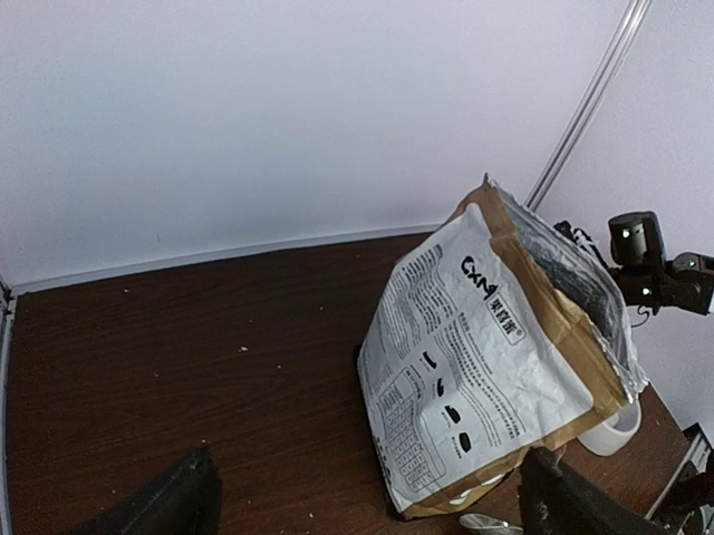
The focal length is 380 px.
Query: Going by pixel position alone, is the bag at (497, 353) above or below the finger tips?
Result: above
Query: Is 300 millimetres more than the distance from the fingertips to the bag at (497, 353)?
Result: yep
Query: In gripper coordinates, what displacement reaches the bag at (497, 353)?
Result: right 98 millimetres, down 79 millimetres and forward 163 millimetres
